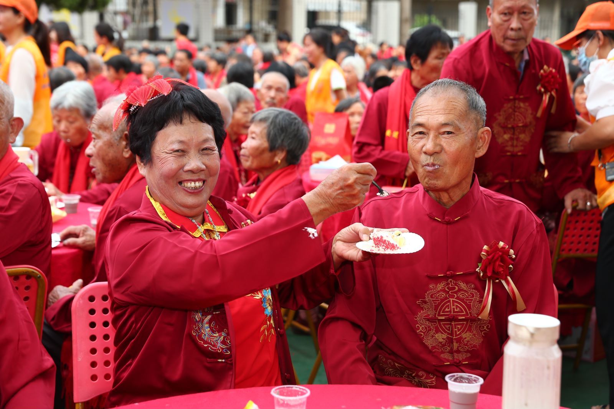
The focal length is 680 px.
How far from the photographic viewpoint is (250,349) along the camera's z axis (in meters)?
2.25

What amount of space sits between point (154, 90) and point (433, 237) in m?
1.12

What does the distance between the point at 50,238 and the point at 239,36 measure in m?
31.1

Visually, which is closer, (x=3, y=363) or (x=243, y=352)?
(x=3, y=363)

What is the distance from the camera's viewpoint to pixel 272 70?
29.7 feet

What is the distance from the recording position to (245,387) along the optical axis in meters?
2.17

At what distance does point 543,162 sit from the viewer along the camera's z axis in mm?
5250

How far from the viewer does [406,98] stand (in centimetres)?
469

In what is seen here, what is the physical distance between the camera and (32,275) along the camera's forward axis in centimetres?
274

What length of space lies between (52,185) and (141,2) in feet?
97.2

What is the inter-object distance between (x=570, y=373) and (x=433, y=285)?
2.53 meters

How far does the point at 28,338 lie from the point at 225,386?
61 cm

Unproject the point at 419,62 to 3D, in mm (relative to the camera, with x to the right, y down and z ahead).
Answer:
(788, -998, 4777)

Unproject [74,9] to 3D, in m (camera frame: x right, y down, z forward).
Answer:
(-8.25, -6.90, 24.11)

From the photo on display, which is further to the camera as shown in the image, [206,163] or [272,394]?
[206,163]

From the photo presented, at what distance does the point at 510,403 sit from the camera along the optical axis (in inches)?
54.1

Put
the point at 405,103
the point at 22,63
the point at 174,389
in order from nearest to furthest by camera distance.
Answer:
1. the point at 174,389
2. the point at 405,103
3. the point at 22,63

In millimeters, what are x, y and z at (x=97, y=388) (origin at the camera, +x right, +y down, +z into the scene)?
(-769, 676, 2500)

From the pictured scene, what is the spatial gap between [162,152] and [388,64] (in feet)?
30.8

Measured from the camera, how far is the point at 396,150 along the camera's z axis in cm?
468

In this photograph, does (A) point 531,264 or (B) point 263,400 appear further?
(A) point 531,264

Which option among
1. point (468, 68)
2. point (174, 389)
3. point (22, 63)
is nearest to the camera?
point (174, 389)

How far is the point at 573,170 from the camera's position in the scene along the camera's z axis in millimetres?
4180
